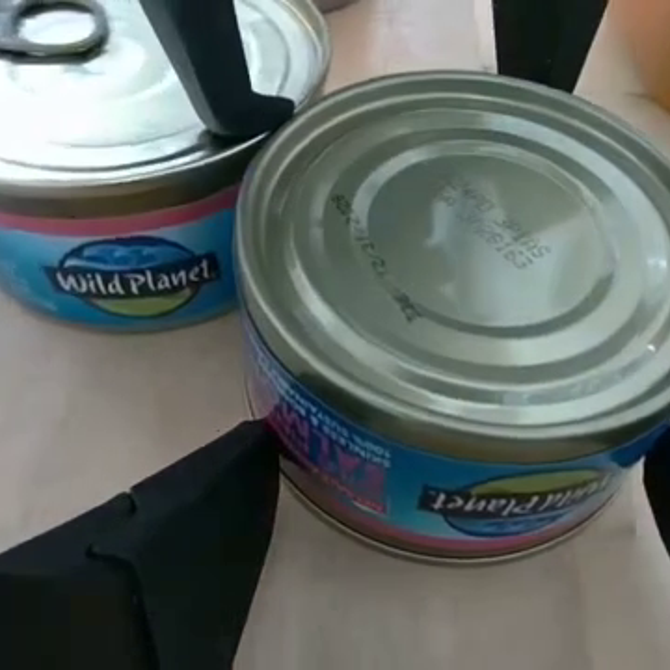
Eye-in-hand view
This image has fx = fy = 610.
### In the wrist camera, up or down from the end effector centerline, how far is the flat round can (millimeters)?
up: 29

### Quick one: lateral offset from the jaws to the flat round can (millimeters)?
right: 1

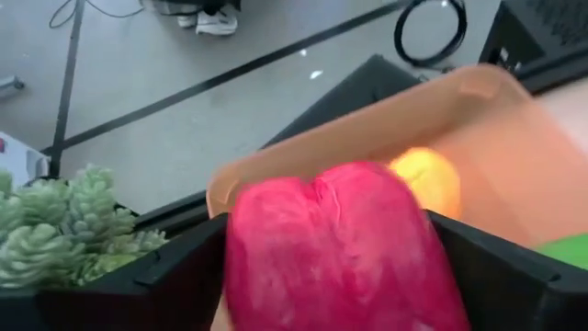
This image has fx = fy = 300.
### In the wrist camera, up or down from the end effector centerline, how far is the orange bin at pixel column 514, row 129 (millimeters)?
up: 18

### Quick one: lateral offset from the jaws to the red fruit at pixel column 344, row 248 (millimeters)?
right: 3

